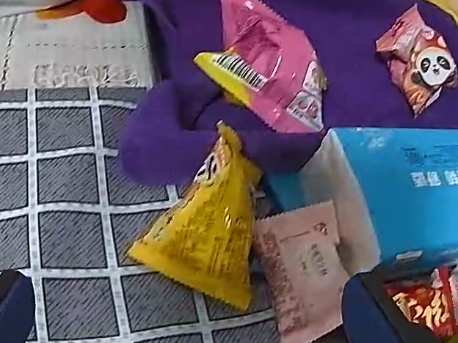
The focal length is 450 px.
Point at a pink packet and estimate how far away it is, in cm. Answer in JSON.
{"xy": [296, 244], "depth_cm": 24.5}
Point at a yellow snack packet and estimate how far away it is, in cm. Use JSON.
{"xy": [197, 244], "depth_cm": 22.6}
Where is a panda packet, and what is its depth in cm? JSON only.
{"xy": [422, 66], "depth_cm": 35.2}
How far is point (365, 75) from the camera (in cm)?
38.1
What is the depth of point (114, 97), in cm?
30.8
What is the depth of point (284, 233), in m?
0.253
